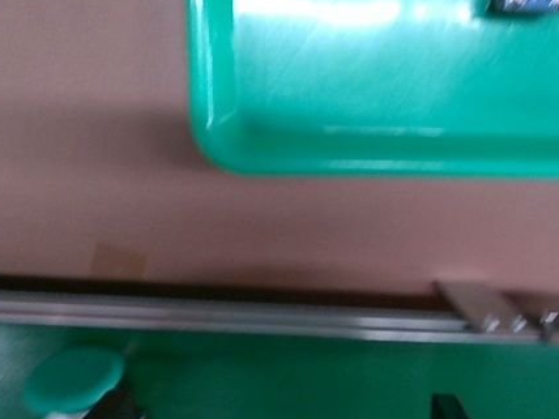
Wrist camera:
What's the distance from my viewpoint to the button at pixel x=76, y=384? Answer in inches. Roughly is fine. 9 inches
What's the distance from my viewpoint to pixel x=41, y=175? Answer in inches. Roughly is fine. 11 inches
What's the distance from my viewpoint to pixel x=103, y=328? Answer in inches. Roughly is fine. 9 inches
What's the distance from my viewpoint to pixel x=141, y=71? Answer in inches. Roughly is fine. 11 inches
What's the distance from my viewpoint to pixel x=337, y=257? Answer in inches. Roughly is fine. 12 inches
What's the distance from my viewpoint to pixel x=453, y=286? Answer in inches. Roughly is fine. 12 inches
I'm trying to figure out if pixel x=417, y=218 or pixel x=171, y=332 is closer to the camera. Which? pixel x=171, y=332
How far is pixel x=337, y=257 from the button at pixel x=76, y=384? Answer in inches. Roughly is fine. 6 inches
